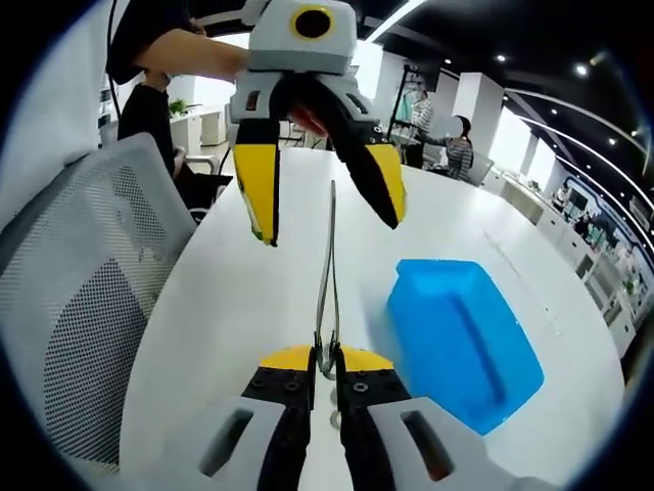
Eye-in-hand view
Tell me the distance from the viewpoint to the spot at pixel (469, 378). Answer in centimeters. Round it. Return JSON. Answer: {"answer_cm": 15}
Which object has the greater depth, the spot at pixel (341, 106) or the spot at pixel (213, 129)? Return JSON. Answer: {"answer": "spot at pixel (213, 129)"}
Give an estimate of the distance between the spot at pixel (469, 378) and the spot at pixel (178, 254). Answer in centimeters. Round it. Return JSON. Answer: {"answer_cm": 37}
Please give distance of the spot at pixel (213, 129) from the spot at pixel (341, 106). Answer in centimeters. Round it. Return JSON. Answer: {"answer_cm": 424}
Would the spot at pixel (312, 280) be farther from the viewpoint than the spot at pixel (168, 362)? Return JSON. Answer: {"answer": true}
